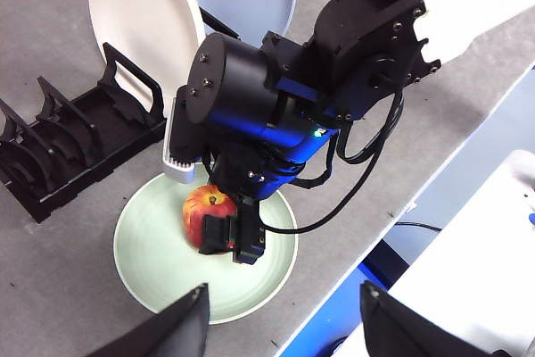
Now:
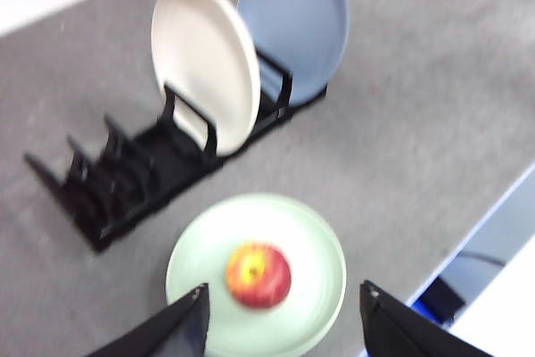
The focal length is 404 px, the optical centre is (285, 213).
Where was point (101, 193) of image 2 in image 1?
[38, 158]
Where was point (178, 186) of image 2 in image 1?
[123, 151]
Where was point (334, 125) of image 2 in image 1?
hidden
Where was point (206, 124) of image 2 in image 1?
[150, 89]
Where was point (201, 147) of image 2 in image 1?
[147, 111]
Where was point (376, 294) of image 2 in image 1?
on the gripper
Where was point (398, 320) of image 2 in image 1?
on the gripper
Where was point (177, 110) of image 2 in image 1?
[119, 74]
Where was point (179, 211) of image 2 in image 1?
[125, 177]
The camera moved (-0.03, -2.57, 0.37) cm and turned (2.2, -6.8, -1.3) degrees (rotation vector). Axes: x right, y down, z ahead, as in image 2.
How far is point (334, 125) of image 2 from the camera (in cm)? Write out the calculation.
In image 1: hidden, so can't triangulate
Depth ≈ 60.8 cm
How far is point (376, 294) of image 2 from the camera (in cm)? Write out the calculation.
In image 1: it moves with the camera, so can't triangulate
Depth ≈ 11.8 cm
